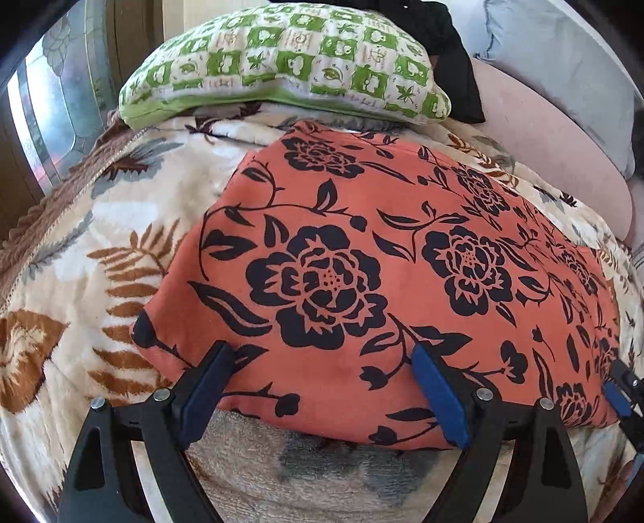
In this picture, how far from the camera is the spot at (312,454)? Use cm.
It's about 9.9 cm away.

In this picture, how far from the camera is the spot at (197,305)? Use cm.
It's about 10.8 cm away.

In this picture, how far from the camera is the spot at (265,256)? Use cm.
It's about 12.9 cm away.

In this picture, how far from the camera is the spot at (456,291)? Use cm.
It's about 13.3 cm away.

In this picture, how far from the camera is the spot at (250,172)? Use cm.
It's about 15.6 cm away.

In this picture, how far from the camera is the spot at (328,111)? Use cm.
It's about 28.8 cm away.

